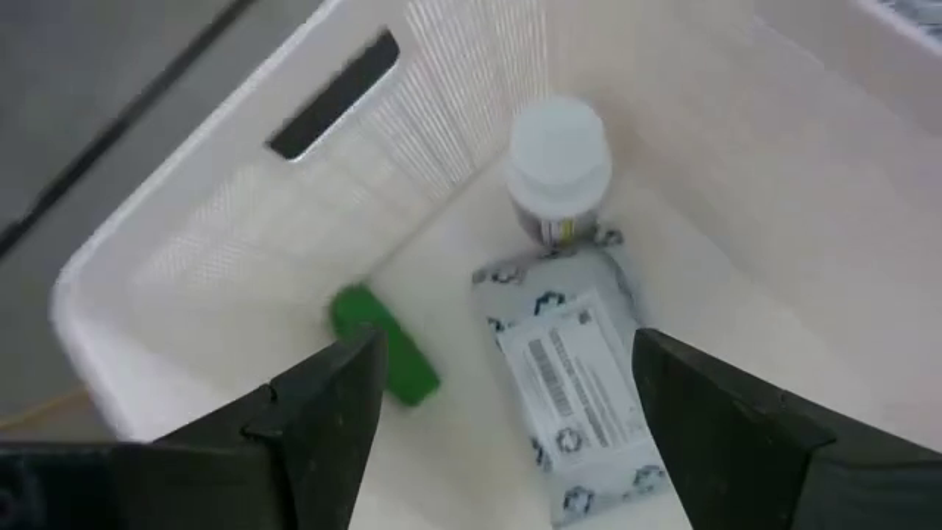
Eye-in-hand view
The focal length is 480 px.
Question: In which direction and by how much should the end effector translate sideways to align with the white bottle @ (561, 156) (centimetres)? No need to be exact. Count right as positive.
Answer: 4

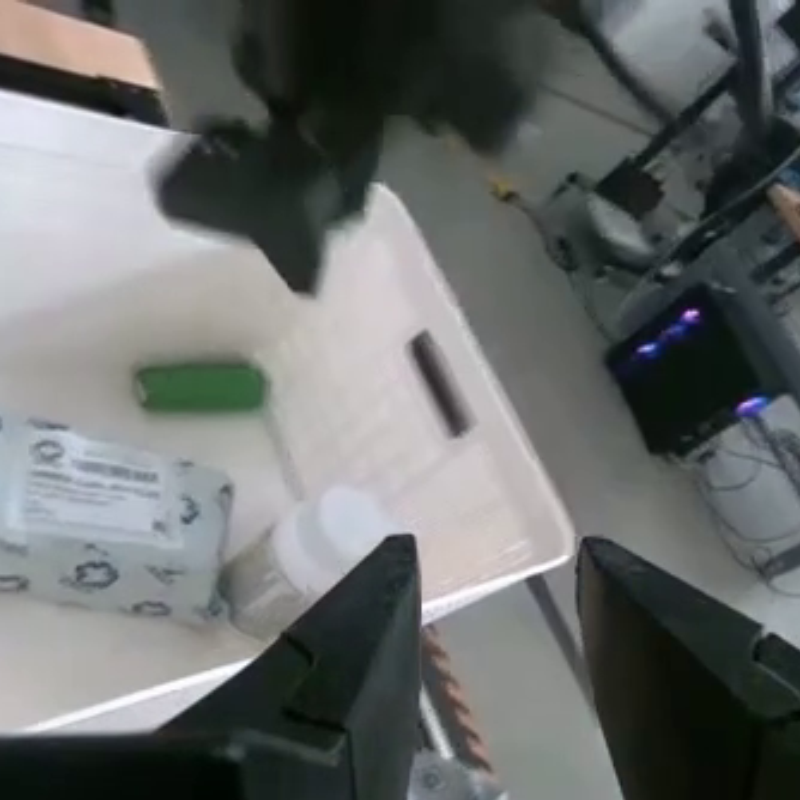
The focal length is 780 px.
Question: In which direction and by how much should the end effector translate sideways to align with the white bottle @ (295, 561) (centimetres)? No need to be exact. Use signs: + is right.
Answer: -10

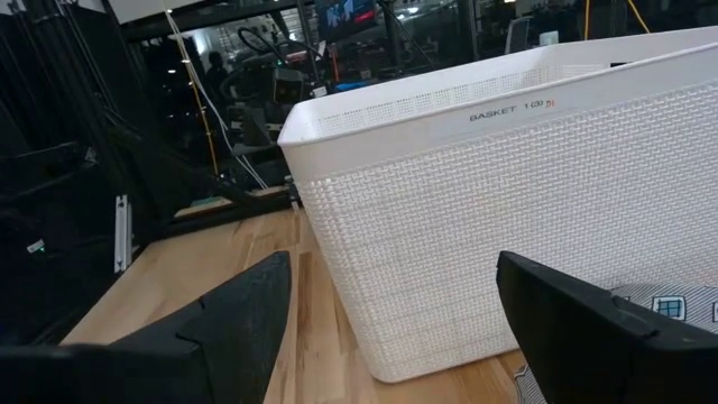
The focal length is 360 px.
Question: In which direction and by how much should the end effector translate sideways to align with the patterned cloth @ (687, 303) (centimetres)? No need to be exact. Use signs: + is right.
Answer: 20

